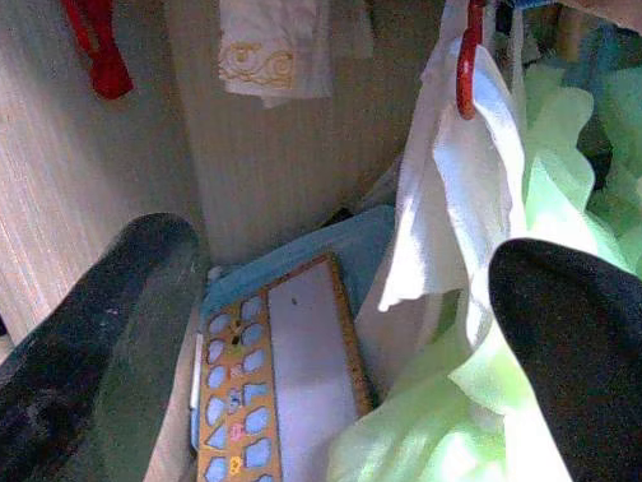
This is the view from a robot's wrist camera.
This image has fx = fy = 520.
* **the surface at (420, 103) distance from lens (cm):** 24.9
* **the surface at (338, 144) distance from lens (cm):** 62.3
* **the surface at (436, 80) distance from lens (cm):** 23.4
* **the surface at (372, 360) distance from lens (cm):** 53.9
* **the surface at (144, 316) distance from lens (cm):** 7.1
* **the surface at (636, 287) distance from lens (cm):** 7.3
